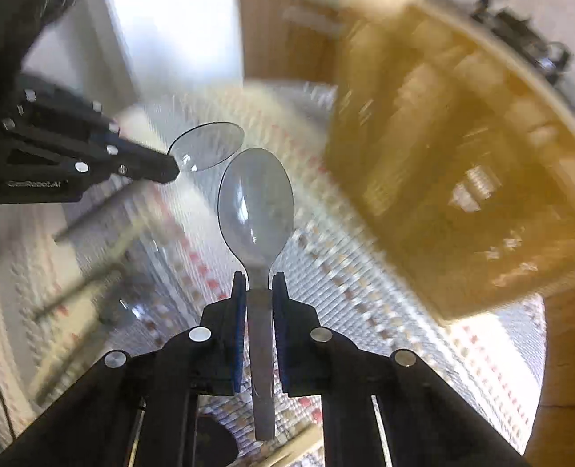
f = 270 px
The depth of the point at <57, 193> is 100 mm.
The point at <199, 13> appears at a camera distance of 387 mm.
The scene depth at the point at <254, 231> is 132 mm.
The camera sees the point at <329, 146> at a depth of 210 mm.
